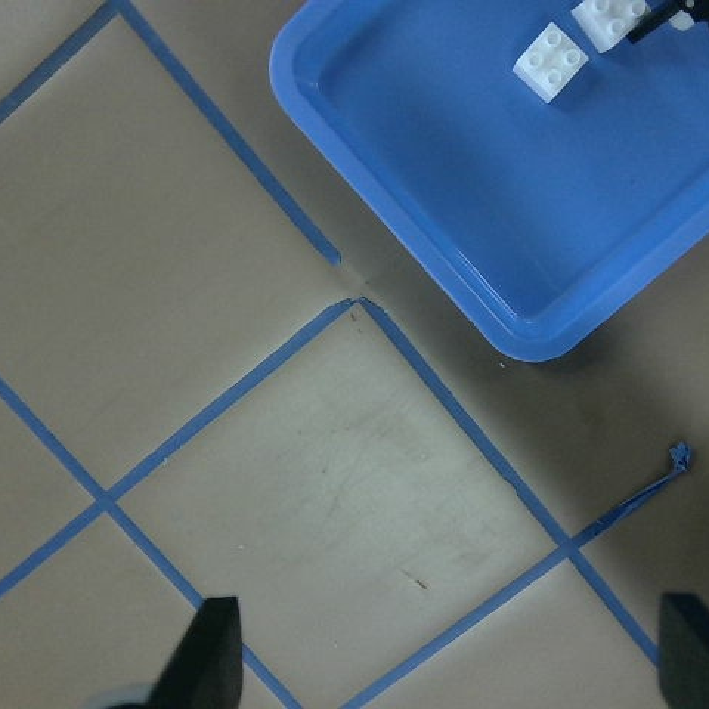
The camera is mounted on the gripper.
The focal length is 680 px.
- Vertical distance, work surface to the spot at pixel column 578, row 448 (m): 0.000
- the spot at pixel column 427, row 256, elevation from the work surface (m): 0.032
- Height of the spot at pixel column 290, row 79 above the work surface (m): 0.031
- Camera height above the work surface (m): 0.466
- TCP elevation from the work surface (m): 0.317
